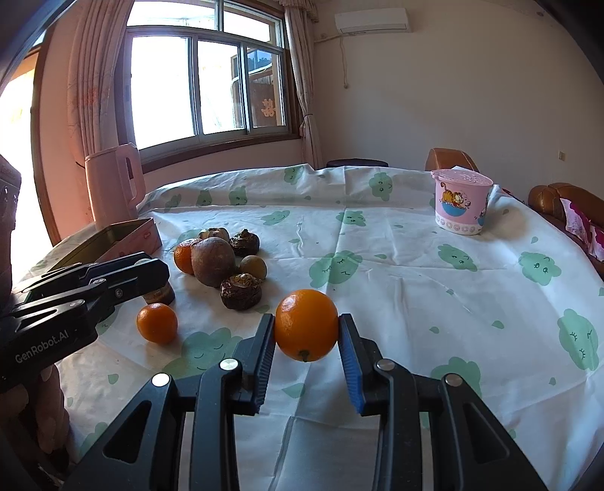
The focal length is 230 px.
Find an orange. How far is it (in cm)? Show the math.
Position in the image: (307, 314)
Edge pixels: (306, 289), (306, 361)
Span in pixels = 361 - 289 = 72 px
Physical span: about 3.7 cm
Distance = focal length * physical span / span in pixels = 230 * 3.7 / 72 = 11.8 cm
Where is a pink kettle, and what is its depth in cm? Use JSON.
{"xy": [114, 203], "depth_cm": 42.4}
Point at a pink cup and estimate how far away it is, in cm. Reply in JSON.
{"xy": [462, 191], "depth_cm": 25.5}
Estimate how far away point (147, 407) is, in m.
0.051
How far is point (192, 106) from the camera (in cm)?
122.0
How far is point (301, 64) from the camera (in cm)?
169.0
